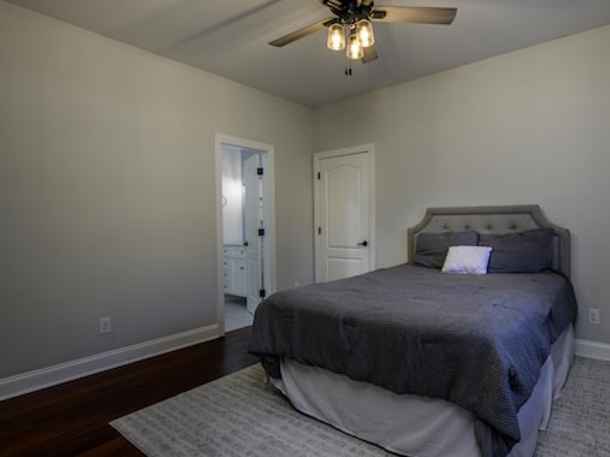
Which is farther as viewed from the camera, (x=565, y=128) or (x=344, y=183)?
(x=344, y=183)

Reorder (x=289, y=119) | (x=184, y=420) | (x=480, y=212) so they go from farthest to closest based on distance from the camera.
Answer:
(x=289, y=119) > (x=480, y=212) > (x=184, y=420)

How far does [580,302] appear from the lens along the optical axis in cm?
262

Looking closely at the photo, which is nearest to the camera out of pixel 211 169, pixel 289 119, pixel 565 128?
pixel 565 128

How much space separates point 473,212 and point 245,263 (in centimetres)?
305

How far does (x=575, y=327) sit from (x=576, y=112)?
1808 millimetres

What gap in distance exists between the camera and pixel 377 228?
408cm

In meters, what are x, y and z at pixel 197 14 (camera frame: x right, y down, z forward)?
(-0.76, -1.57, 2.69)

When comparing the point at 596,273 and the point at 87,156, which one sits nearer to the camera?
the point at 596,273

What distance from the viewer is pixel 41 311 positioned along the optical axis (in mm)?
2861

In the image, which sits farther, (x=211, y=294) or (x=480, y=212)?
(x=211, y=294)

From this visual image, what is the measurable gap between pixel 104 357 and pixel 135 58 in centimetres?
250

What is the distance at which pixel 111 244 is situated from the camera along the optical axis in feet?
10.4

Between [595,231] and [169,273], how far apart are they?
3.74 m

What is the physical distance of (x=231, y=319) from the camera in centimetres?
454

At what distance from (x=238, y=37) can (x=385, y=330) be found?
2601 mm

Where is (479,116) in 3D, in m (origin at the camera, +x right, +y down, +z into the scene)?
(1.71, -1.10, 3.19)

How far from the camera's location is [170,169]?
3.50 meters

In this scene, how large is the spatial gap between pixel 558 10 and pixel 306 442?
3320mm

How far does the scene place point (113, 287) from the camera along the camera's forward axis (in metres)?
3.17

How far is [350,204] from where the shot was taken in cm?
434

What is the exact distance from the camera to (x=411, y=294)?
208 cm

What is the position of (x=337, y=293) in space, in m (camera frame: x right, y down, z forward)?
(0.22, 0.40, 2.19)
